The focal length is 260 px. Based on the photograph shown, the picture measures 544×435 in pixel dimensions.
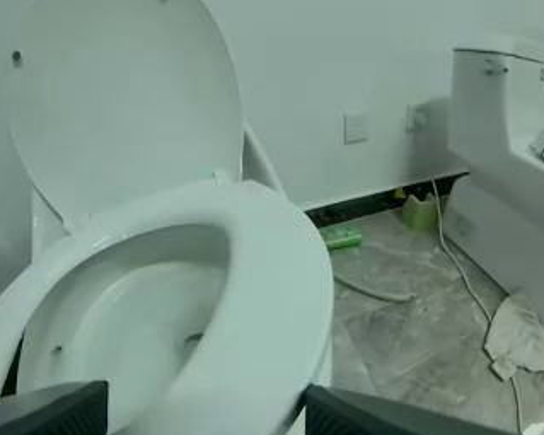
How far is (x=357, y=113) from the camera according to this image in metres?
0.80

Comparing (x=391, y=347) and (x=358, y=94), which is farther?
(x=358, y=94)

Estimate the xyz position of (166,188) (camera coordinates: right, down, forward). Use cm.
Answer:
(-16.5, -5.0, 38.6)

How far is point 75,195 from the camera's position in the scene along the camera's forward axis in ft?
1.13

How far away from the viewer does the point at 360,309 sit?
26.91 inches

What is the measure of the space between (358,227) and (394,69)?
1.777ft

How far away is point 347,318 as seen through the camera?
0.67 metres

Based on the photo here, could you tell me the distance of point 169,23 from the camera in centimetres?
31.3

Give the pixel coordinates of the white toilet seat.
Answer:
(253,316)

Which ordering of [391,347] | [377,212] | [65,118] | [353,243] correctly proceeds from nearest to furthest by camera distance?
[65,118] → [391,347] → [353,243] → [377,212]

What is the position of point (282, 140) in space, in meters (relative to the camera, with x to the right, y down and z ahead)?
(0.034, -0.227, 0.775)

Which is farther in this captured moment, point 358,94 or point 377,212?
point 377,212

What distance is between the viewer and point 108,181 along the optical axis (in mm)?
358

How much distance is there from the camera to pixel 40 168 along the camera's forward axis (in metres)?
0.31

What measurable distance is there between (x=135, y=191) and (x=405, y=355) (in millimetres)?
688

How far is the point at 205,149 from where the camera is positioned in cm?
38.4

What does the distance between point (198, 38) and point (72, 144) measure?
0.809ft

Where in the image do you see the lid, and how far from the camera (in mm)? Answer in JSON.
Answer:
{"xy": [118, 87], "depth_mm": 325}

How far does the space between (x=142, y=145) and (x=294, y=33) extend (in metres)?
0.53

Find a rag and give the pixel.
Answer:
(519,335)
